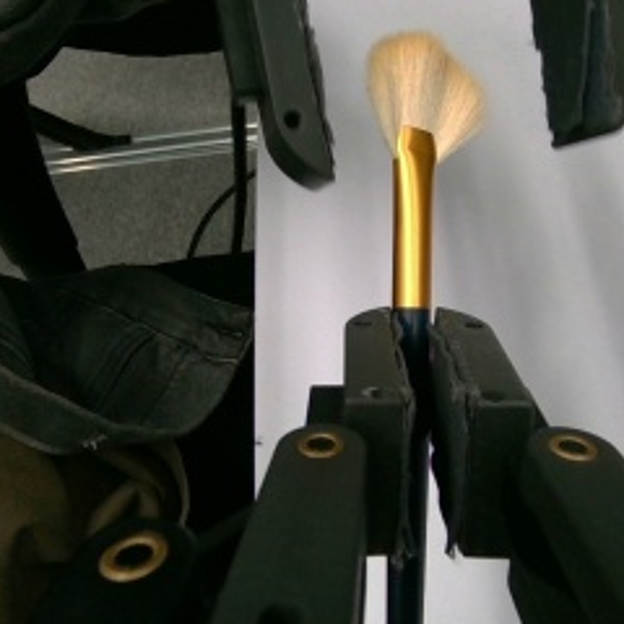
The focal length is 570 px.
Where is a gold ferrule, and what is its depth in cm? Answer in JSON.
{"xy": [414, 162], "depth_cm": 9.2}
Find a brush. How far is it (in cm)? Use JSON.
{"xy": [422, 89], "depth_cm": 9.4}
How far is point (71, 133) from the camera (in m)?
1.24
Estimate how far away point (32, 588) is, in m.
0.26
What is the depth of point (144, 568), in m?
0.05
